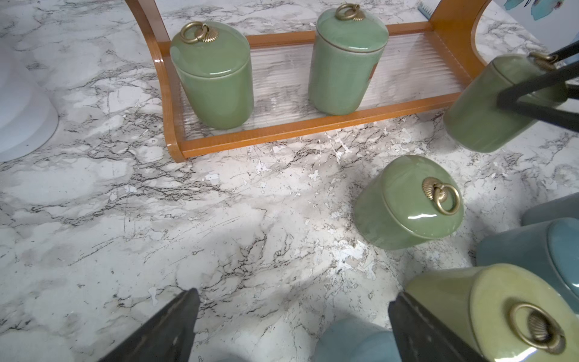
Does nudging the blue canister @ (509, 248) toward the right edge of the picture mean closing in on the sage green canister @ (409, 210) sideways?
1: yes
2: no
2

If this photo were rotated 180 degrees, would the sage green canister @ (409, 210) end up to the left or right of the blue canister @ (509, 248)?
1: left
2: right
2

